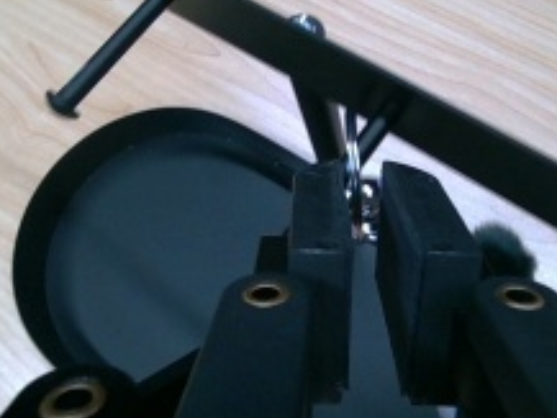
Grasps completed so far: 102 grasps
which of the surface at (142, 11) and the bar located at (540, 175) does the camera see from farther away The surface at (142, 11).
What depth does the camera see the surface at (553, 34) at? 31.9 centimetres.
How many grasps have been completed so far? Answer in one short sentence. 102 grasps have been completed so far.
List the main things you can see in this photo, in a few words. Black gripper, dark tray, black bars, shiny metal piece
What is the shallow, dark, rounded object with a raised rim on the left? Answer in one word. Tray
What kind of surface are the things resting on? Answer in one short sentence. They are on a light surface with a wood grain.
